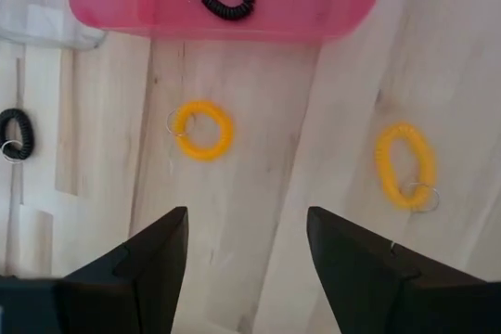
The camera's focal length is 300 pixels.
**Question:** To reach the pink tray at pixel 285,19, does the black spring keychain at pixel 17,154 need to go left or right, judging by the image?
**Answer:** Right.

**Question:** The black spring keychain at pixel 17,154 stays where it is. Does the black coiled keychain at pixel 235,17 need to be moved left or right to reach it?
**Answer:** Left.

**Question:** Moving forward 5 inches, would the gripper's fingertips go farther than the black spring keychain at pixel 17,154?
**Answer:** No.

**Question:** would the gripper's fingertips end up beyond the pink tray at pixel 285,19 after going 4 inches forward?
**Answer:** No.

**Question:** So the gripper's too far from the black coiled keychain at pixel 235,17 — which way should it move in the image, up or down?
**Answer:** Up.

